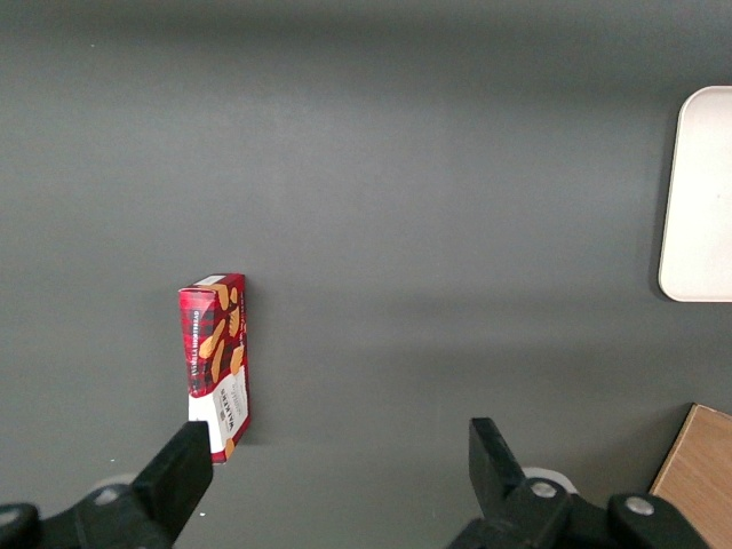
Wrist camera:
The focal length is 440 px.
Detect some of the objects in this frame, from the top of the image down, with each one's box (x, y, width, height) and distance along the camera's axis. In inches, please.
- white plastic tray: [659, 87, 73, 215], 21.9 in
- red snack box: [178, 273, 72, 190], 18.4 in
- brown wooden block: [651, 404, 81, 145], 21.7 in

